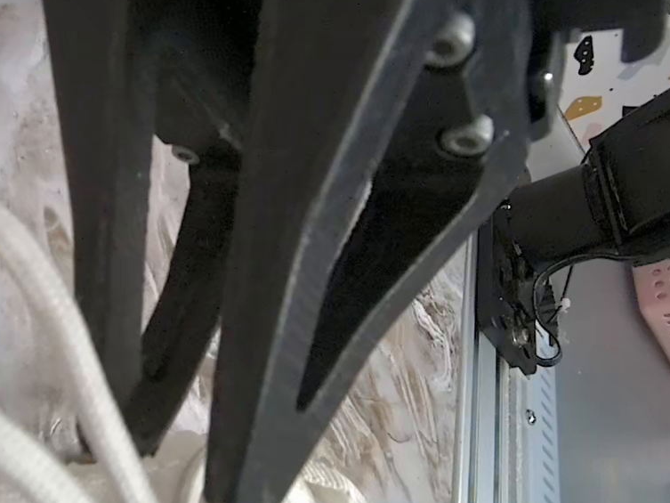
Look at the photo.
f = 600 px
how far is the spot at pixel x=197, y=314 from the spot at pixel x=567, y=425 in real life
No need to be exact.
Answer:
18 inches.
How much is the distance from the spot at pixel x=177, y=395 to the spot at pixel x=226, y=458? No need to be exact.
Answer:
1 inch.
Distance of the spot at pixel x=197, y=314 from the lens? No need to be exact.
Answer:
4 inches.
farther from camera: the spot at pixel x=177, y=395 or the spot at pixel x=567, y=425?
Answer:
The spot at pixel x=567, y=425.
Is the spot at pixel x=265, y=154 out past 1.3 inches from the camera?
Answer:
Yes.
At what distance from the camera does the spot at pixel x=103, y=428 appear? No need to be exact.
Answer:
3 inches.
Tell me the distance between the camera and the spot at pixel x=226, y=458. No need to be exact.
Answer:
3 inches.
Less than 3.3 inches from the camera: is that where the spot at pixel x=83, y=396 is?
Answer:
Yes.
